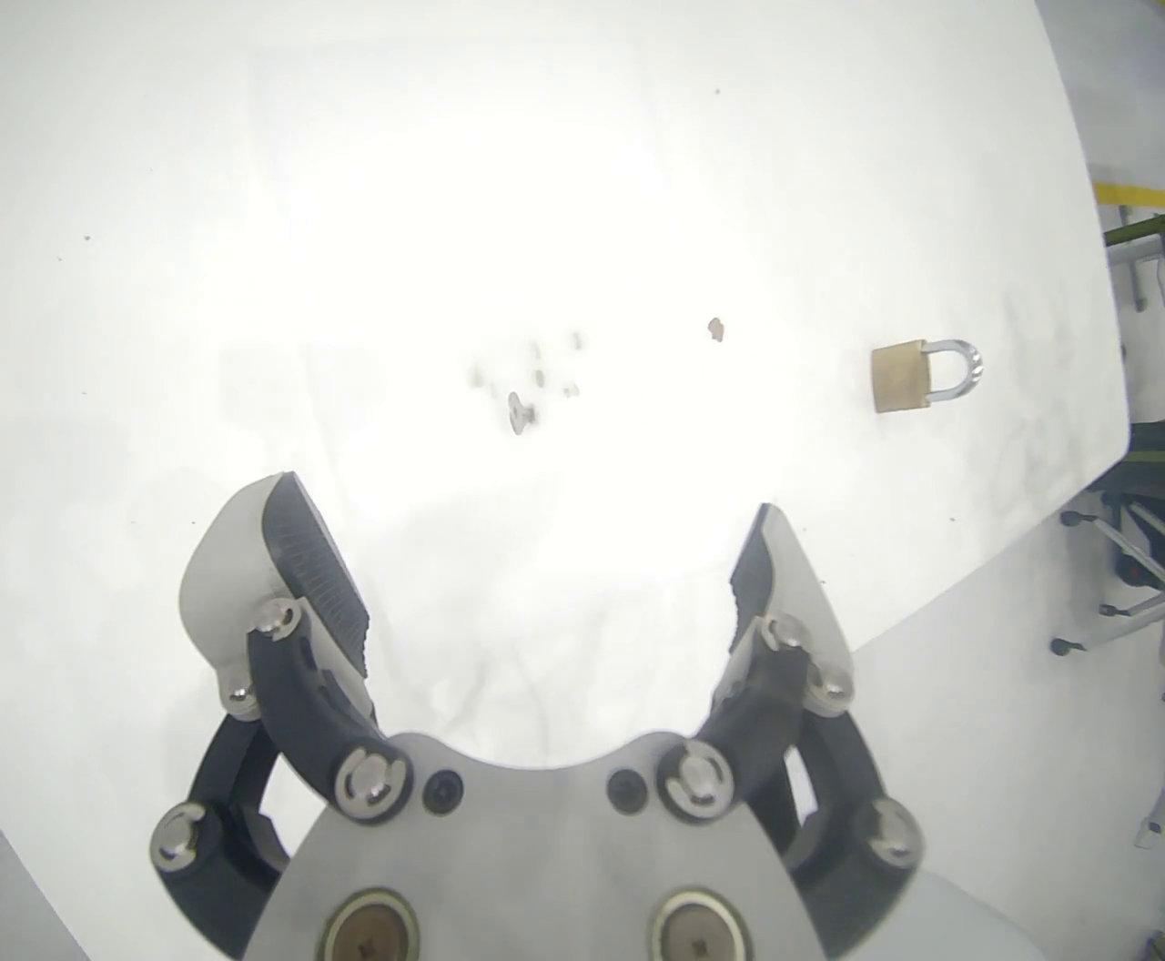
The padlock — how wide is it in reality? Approximately 4.1 centimeters.
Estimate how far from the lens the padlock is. Depth: 27.9 centimeters.
